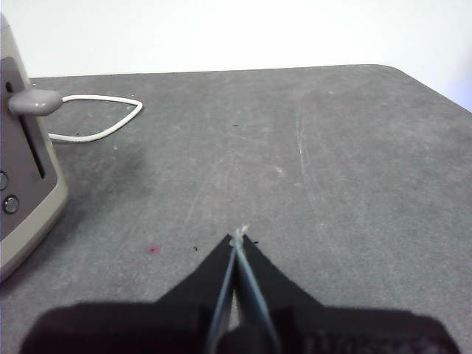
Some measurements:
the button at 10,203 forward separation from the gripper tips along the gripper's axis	0.101 m
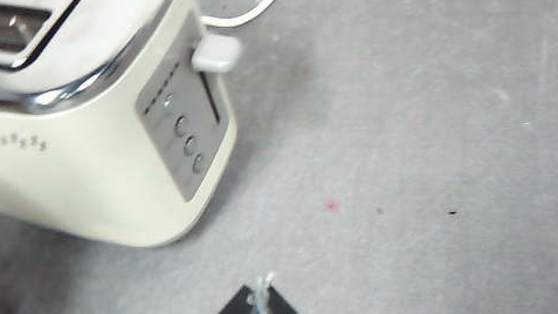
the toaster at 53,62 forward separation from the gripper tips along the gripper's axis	0.165 m
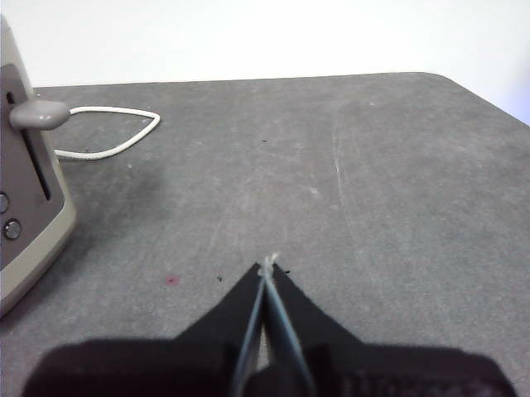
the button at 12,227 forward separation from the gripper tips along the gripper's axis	0.101 m
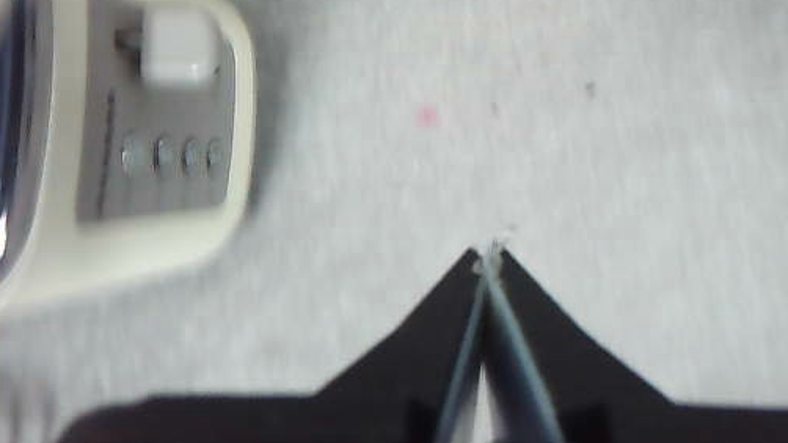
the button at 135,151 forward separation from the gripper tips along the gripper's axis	0.133 m
